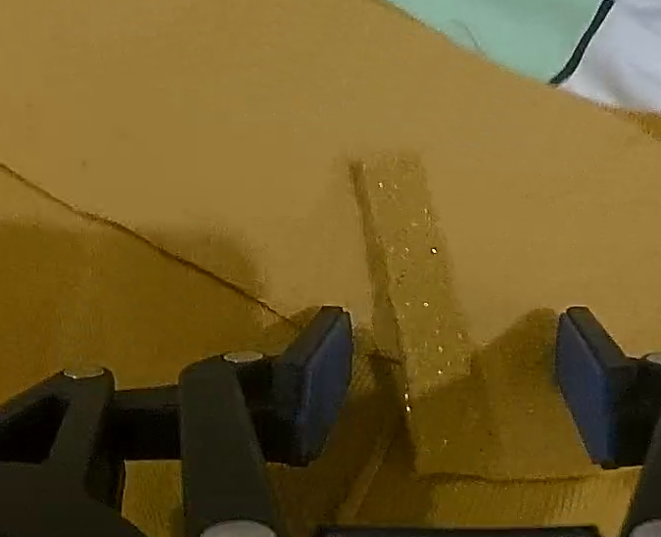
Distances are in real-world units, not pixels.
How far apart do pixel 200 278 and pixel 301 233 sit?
1.06 inches

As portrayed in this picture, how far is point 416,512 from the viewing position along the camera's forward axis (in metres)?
0.14

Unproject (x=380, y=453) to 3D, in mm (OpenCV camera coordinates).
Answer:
(9, 37, 143)

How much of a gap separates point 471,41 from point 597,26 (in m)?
0.05

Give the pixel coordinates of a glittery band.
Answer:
(414,269)

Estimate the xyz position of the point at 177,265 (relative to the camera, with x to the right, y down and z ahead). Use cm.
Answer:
(-3.5, 0.0, 16.6)

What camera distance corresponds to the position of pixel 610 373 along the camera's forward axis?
0.10 meters

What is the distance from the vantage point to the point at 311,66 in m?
0.21

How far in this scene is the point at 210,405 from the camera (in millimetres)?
88

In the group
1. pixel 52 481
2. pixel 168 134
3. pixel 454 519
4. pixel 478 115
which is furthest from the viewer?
pixel 478 115

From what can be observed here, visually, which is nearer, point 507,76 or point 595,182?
point 595,182

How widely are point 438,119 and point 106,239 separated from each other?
99mm

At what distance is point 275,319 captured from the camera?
161 mm

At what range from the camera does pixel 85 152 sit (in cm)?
17.9

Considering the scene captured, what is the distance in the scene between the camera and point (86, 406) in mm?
88

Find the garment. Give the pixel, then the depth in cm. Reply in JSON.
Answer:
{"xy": [155, 103], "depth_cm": 19.5}

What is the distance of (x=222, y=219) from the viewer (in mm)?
174

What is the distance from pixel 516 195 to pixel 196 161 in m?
0.08

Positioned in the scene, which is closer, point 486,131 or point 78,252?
point 78,252
